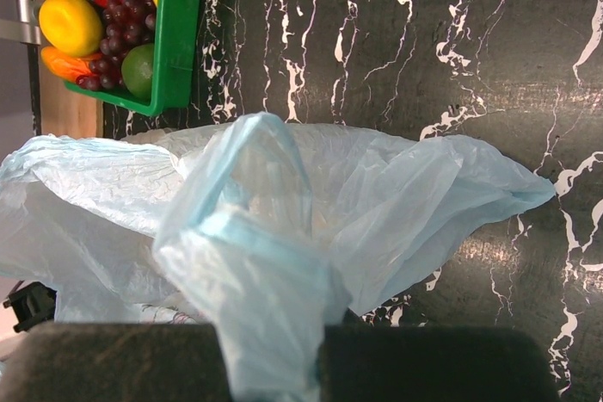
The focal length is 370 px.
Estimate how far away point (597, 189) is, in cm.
26.2
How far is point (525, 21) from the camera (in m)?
0.272
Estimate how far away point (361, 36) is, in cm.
34.7
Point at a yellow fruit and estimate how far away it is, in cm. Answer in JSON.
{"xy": [70, 25], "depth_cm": 46.8}
